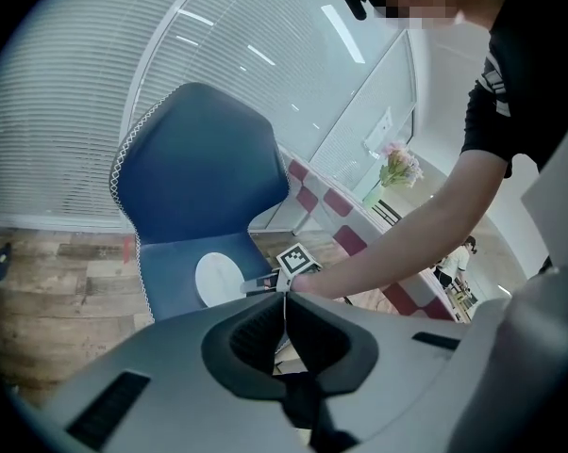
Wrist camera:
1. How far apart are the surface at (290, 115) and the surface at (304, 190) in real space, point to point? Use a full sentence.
The estimated distance from the surface at (304, 190) to the surface at (290, 115) is 60.4 centimetres.
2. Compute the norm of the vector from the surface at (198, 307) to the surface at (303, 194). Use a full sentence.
A straight line from the surface at (198, 307) to the surface at (303, 194) would be 42.7 centimetres long.
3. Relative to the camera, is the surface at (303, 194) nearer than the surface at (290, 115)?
Yes
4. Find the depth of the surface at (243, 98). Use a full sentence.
From the lens, the surface at (243, 98) is about 52.3 centimetres away.
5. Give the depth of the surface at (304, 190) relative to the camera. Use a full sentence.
The z-distance from the camera to the surface at (304, 190) is 44.6 centimetres.
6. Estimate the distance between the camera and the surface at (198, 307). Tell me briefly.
The surface at (198, 307) sits 27.2 centimetres from the camera.
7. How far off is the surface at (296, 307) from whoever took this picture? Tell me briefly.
The depth of the surface at (296, 307) is 9.3 centimetres.
